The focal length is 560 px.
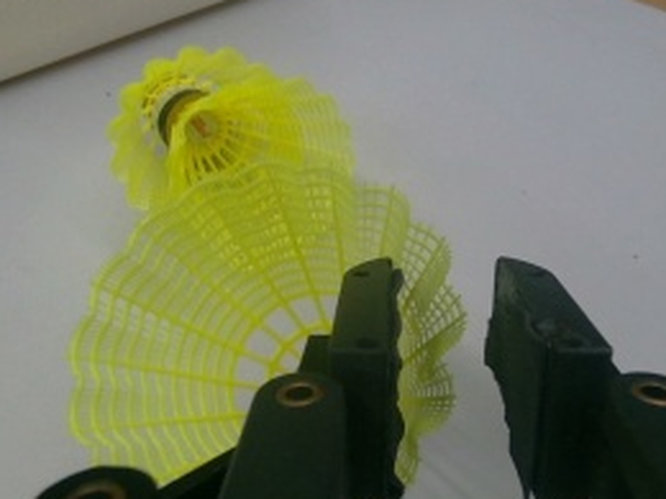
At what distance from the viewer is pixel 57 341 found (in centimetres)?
18.6

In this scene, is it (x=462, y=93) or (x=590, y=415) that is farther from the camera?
(x=462, y=93)

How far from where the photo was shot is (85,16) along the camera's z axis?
0.29m

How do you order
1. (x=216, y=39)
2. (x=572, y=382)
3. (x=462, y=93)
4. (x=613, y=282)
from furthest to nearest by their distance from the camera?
(x=216, y=39) → (x=462, y=93) → (x=613, y=282) → (x=572, y=382)

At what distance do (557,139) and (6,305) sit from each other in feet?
0.72

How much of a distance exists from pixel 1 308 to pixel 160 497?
163 millimetres

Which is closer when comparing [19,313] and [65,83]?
[19,313]

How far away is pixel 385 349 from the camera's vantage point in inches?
2.92

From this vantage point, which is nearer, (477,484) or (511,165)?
(477,484)

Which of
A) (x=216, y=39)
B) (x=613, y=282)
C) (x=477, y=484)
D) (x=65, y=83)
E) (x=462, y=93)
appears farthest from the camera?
(x=216, y=39)

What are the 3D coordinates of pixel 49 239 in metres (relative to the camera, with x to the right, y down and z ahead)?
(-0.104, -0.004, 0.218)

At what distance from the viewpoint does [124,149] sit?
20.9cm

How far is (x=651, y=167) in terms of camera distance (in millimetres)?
216

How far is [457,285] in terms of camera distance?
0.18m

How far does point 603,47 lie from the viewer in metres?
0.28

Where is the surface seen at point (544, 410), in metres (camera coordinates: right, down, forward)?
(0.029, 0.022, 0.074)

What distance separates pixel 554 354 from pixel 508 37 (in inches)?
10.42

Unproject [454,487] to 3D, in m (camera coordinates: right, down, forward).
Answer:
(0.032, 0.063, 0.141)

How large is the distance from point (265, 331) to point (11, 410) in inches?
3.00

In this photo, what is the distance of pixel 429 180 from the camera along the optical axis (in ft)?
0.73

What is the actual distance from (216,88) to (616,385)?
164 millimetres

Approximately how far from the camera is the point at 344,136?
0.776 feet
